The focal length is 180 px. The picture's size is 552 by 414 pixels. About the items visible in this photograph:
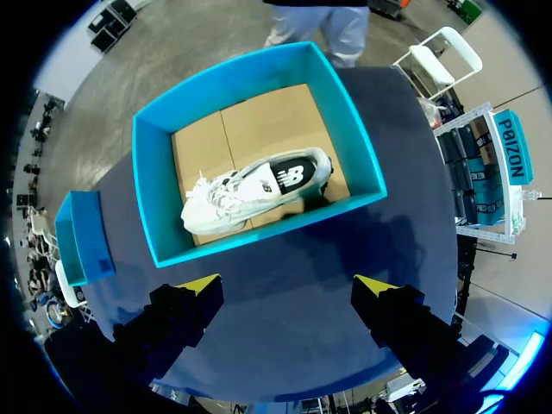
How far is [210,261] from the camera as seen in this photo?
37.1 cm

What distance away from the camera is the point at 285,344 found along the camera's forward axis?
0.38 m

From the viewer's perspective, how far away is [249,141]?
1.174 ft

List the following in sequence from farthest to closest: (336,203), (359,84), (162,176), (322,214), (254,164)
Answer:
(359,84), (162,176), (336,203), (254,164), (322,214)

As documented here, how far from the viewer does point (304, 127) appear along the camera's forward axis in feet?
1.16

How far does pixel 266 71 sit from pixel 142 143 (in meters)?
0.28

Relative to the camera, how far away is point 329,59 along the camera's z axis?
1.140ft

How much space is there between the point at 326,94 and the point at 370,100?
16.5 cm

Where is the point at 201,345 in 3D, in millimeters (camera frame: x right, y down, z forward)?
(-256, 394, 383)

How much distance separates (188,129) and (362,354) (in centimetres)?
75.8

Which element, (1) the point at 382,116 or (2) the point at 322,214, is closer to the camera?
(2) the point at 322,214

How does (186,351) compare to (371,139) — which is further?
(186,351)

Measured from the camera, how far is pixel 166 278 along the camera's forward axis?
37.7 centimetres

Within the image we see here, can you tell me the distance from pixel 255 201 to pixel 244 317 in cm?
29.7

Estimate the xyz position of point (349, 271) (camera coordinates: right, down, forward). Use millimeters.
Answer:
(134, 129, 365)

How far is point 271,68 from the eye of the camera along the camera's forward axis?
270 millimetres

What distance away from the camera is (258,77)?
286 mm

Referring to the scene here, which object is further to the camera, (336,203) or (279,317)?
(279,317)

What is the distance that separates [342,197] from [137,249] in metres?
0.56

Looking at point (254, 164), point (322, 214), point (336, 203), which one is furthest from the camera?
point (336, 203)

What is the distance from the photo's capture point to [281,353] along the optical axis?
0.38m

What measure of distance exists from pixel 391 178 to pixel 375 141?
0.09m

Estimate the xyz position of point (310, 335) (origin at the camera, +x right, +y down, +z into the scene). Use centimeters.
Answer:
(5.7, 30.7, 37.2)
